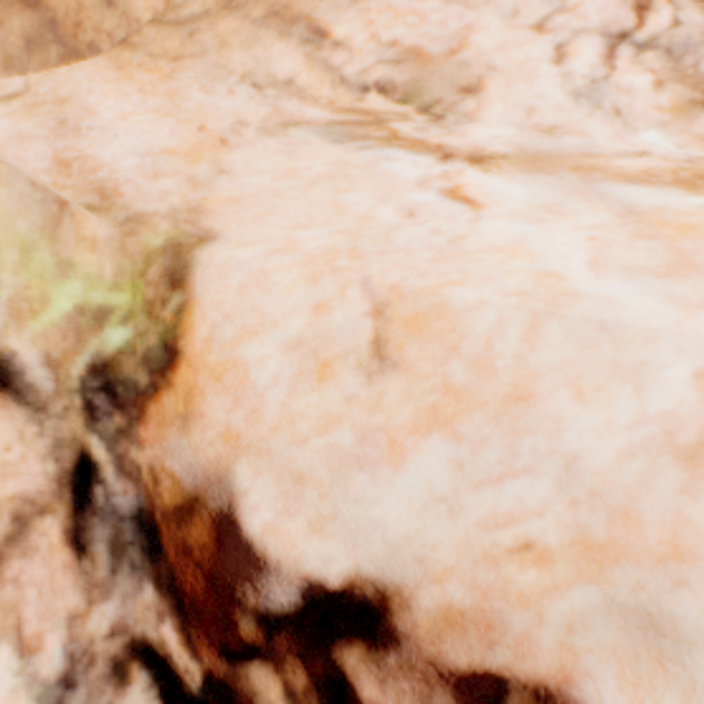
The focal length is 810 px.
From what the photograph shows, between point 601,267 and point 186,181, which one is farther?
point 186,181

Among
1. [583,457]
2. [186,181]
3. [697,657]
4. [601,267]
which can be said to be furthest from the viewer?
[186,181]

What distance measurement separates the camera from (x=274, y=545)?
447 cm

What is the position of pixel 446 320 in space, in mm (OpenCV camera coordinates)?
(465, -164, 4393)

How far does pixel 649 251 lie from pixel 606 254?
219mm

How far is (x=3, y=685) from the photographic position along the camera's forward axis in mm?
4450

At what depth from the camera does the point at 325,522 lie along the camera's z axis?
173 inches

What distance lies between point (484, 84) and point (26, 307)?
3.86m

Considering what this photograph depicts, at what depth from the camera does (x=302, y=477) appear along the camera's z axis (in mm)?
4499

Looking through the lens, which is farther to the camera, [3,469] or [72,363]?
[72,363]

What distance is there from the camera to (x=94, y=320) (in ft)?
16.8

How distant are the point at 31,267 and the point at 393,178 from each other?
2528 millimetres

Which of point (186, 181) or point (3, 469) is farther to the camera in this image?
point (186, 181)

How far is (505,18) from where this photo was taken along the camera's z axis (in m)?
6.83

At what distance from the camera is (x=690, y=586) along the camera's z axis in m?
3.71

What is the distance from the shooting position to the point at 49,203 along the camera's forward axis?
17.1 feet

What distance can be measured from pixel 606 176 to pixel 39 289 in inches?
147

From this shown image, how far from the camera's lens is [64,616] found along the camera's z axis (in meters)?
4.66

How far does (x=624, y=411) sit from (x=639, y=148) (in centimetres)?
253

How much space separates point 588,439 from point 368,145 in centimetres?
301

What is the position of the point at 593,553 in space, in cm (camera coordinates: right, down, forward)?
(106, 92, 388)

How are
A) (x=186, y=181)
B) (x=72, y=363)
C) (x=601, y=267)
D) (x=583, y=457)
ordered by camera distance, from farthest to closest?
(x=186, y=181), (x=72, y=363), (x=601, y=267), (x=583, y=457)

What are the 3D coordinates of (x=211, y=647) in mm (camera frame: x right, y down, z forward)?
(-828, 1691, 4558)
